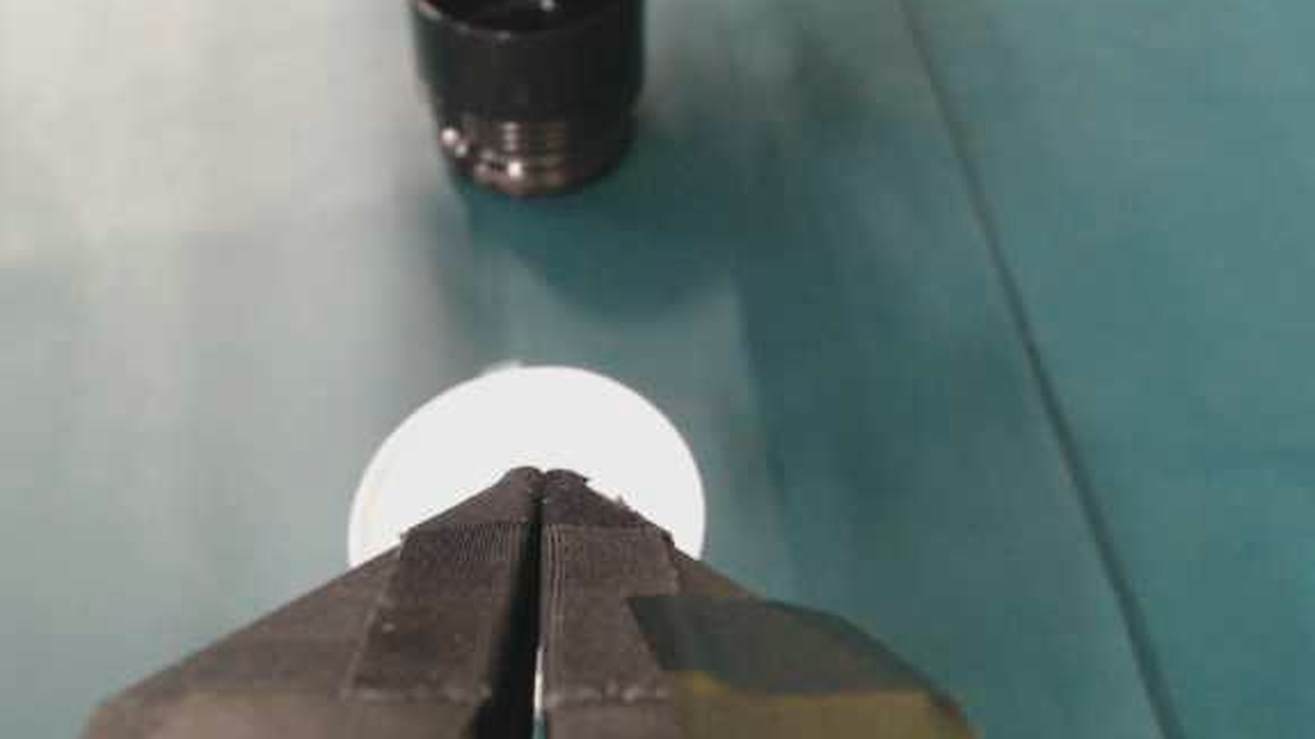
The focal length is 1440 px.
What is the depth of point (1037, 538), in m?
0.384
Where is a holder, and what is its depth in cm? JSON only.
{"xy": [527, 40], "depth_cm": 38.4}
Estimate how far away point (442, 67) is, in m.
0.410
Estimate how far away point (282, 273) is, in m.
0.451
